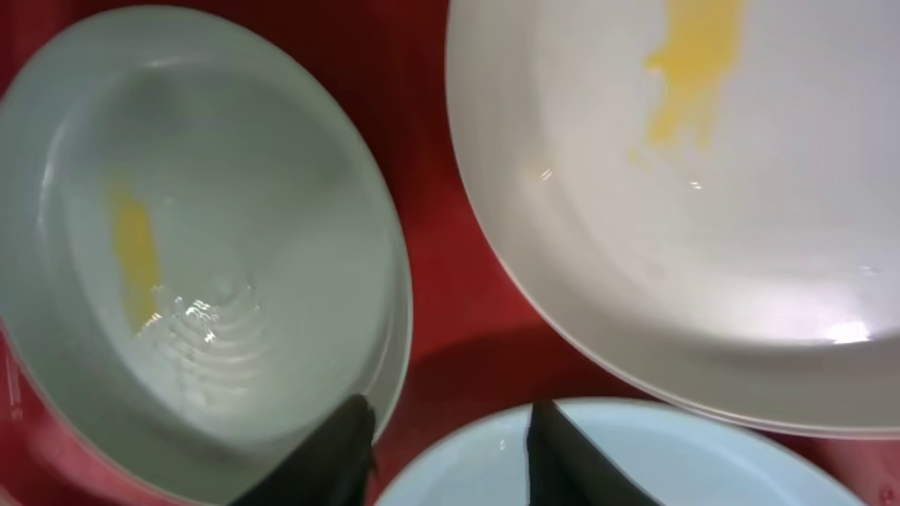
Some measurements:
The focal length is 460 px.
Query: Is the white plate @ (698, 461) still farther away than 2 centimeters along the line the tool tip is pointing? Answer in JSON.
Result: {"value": true}
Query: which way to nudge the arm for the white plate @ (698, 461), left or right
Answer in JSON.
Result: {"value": "right"}
